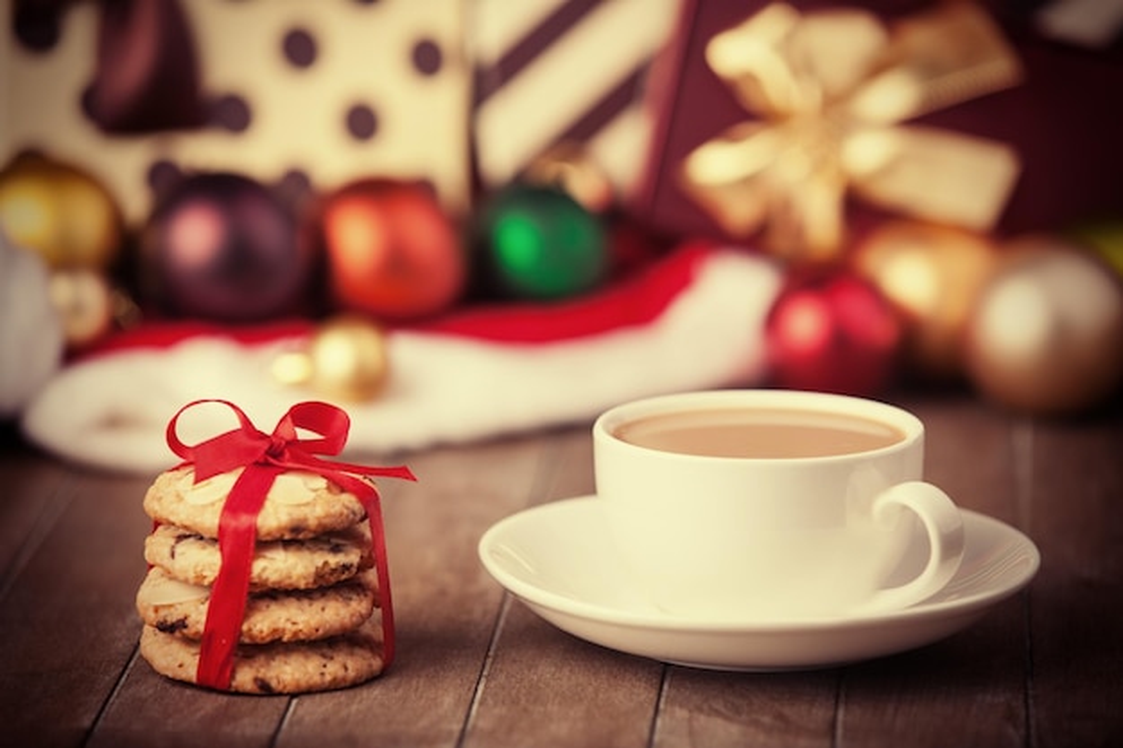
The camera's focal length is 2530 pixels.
The depth at the red ribbon is 27.0in.
The white saucer appears at a camera distance of 26.5in.
The green bauble at (540, 244) is farther from the camera than the white coffee cup at (772, 504) by 15.6in.
